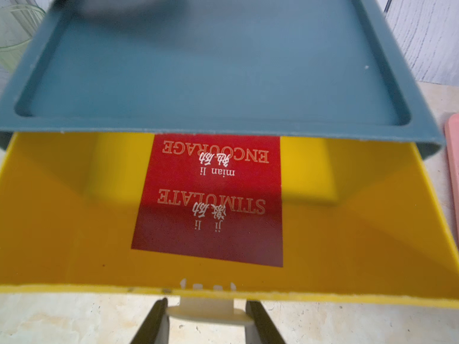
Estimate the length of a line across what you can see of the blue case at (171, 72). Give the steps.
True size ≈ 18.5 cm
Edge pixels: (16, 69), (413, 78)
Size in the image = √((413 − 16)² + (78 − 69)²) = 397 px
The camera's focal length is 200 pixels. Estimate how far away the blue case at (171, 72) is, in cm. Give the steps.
Depth = focal length × true size ÷ size in the image = 200 × 18.5 ÷ 397 = 9.3 cm
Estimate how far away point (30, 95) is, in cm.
9.2
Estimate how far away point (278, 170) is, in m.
0.140
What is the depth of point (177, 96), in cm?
9.3
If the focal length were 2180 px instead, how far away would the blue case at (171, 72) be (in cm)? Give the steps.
Depth = focal length × true size ÷ size in the image = 2180 × 18.5 ÷ 397 = 101.6 cm
